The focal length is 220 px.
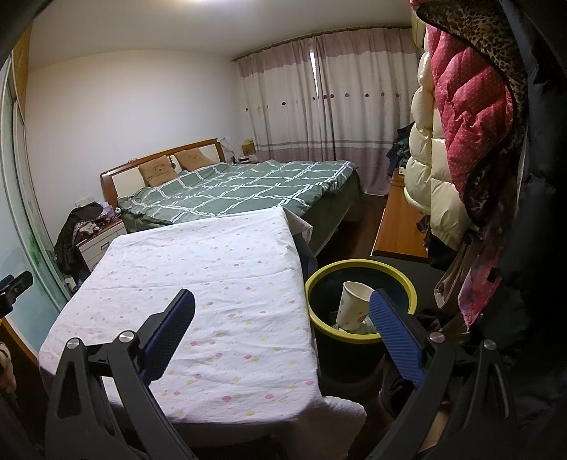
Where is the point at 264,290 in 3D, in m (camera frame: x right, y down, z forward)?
(-0.031, 0.107, 0.382)

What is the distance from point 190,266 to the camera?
48.0 cm

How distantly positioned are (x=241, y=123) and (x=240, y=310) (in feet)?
12.856

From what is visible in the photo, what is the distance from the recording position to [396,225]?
2.954ft

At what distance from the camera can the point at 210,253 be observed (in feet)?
1.723

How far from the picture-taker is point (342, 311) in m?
0.415

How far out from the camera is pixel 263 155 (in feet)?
11.872

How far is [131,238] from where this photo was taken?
64.6 centimetres

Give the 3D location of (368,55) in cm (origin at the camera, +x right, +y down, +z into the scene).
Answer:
(119.7, -243.2, 208.2)

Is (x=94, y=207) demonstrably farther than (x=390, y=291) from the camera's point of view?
Yes

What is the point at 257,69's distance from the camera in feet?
9.696

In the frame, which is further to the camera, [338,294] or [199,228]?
[199,228]

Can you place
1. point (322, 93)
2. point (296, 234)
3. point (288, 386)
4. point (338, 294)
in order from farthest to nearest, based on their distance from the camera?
point (322, 93), point (296, 234), point (338, 294), point (288, 386)

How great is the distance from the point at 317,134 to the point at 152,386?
3.378m

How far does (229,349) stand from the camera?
269mm

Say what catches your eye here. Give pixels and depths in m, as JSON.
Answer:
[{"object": "paper cup", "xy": [353, 304], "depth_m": 0.388}, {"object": "bin", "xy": [319, 279], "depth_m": 0.481}]

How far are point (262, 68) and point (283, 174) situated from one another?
239.0 centimetres

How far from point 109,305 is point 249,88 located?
3900 mm
